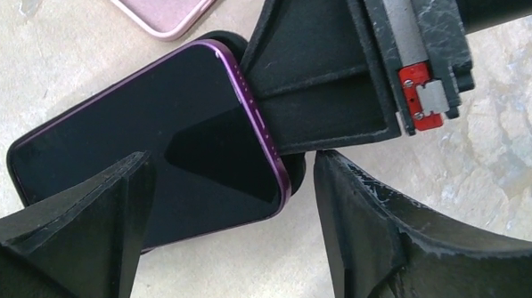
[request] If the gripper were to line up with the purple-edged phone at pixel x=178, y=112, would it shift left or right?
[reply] Left.
